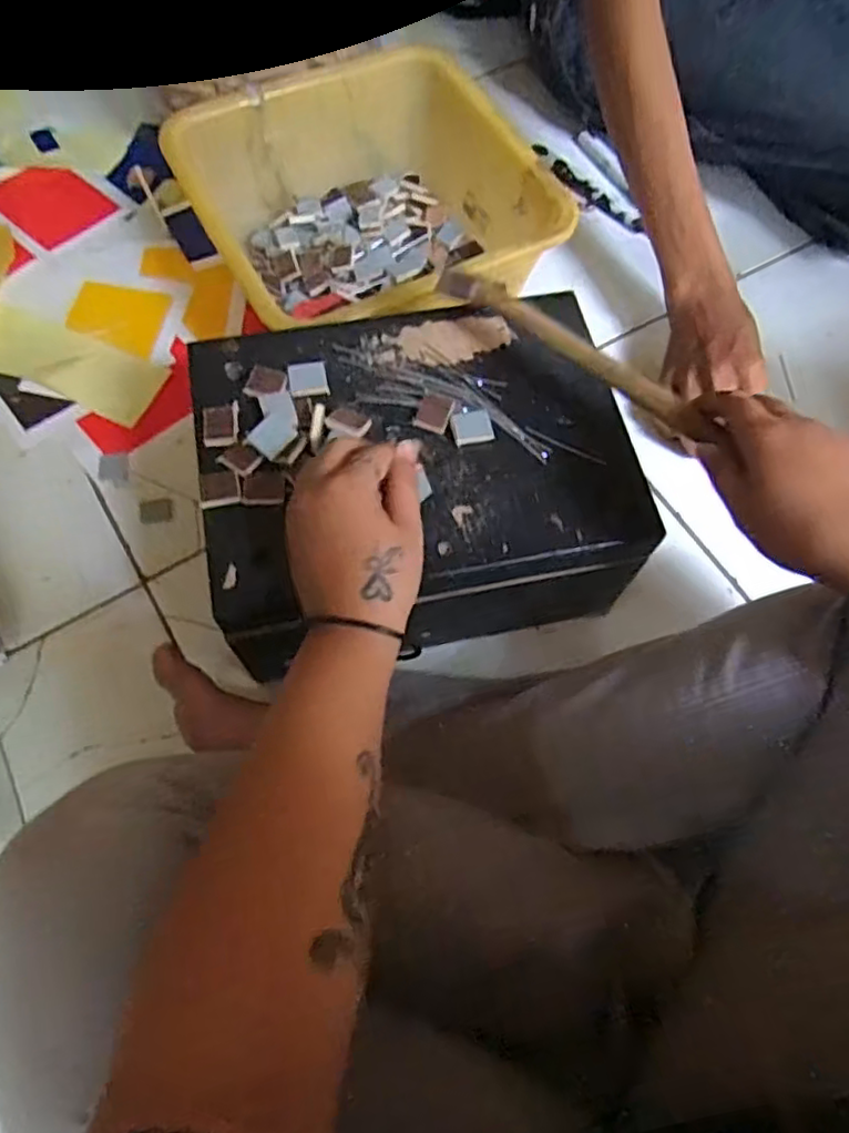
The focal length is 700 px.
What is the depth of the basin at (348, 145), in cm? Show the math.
Edge pixels: (211, 239), (530, 147)
Actual span ~ 29.4 cm
Span in the image = sqrt((530 - 211)**2 + (239 - 147)**2) = 332 px
Distance from the camera = focal length * actual span / span in the image = 700 * 29.4 / 332 = 62.0 cm
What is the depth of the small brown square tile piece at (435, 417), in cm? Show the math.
Edge pixels: (440, 395), (427, 431)
Actual span ~ 2.6 cm
Span in the image = sqrt((440 - 427)**2 + (431 - 395)**2) = 38 px
Distance from the camera = focal length * actual span / span in the image = 700 * 2.6 / 38 = 47.9 cm
